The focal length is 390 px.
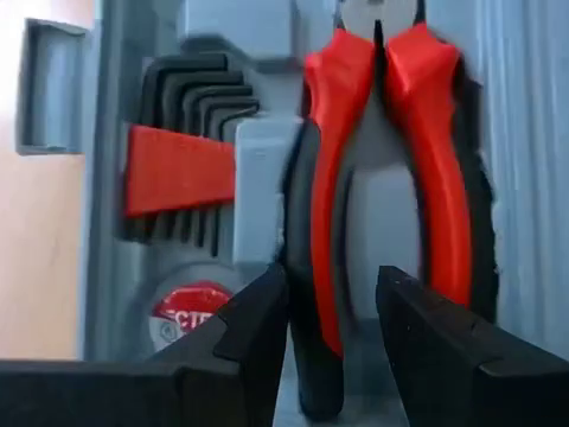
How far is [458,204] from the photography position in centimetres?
9.9

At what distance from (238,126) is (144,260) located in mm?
50

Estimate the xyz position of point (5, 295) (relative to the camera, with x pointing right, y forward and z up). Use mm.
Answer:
(-104, 144, -31)

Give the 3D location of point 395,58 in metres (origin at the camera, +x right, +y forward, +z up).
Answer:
(0.031, 0.105, 0.043)

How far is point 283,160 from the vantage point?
109 millimetres

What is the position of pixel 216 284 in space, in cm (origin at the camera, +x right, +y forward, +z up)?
(-2.1, 11.7, -2.1)

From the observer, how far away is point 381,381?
0.350ft

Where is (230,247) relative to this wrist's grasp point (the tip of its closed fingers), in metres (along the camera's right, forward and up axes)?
(-0.030, 0.009, 0.010)

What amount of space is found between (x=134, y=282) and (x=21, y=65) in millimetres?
78

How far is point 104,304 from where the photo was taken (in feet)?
0.37

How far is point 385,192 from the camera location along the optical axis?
0.349ft

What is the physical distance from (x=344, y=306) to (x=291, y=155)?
1.76 inches

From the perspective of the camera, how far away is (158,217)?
0.395ft

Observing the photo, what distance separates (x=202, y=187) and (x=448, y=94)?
0.246 feet

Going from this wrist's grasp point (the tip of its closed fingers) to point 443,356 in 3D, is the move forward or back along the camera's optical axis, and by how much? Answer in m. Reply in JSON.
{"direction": "back", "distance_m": 0.042}

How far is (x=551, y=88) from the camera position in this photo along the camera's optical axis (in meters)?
0.10

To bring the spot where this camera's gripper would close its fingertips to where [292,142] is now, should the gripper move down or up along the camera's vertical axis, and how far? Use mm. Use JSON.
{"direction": "up", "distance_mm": 40}

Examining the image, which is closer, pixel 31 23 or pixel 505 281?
pixel 505 281

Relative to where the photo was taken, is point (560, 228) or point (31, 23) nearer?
point (560, 228)

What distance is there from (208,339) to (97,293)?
0.203 feet

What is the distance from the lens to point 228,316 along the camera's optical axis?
0.245ft

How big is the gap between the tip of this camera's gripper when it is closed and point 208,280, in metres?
0.04

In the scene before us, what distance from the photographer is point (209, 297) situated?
0.11m

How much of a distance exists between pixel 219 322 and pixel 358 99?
70 mm
